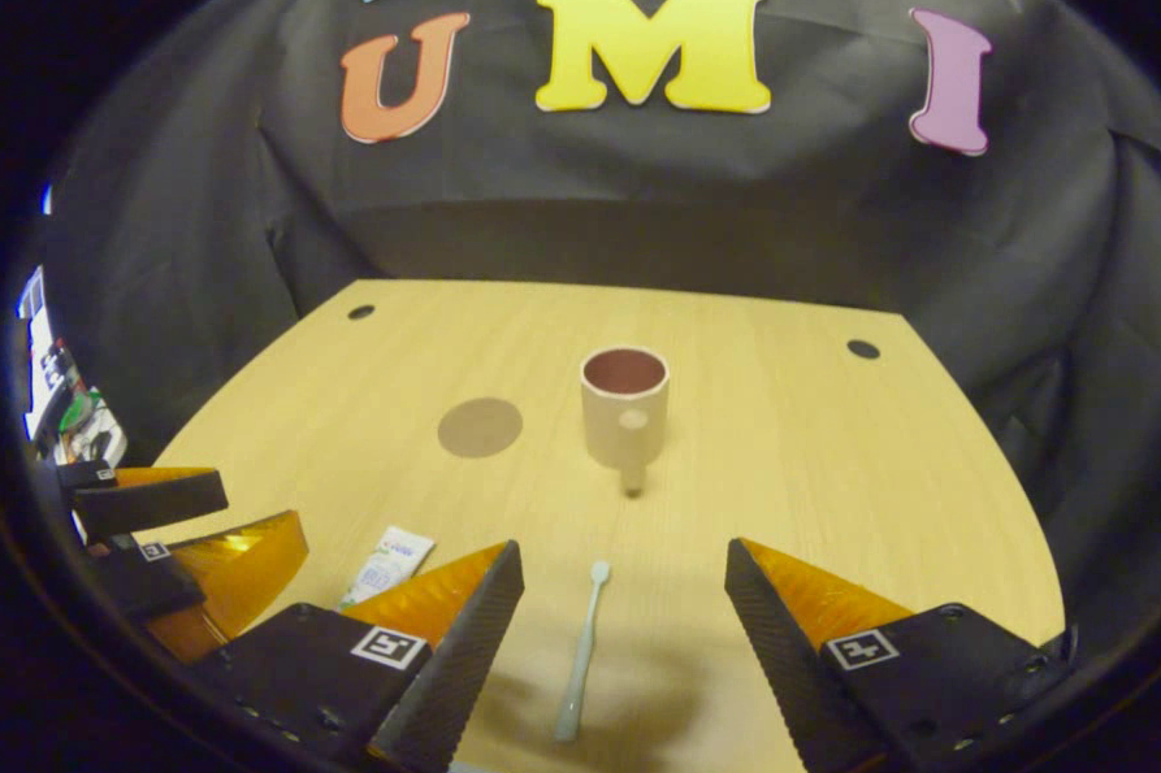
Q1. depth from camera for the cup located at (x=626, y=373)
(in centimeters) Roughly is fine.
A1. Approximately 37 cm

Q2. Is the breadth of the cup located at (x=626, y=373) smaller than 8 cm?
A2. Yes

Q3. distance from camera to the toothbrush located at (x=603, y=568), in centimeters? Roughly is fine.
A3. Approximately 28 cm

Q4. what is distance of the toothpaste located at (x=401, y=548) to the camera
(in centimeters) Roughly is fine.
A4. Approximately 28 cm

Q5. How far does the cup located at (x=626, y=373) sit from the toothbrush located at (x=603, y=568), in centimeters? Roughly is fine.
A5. Approximately 19 cm

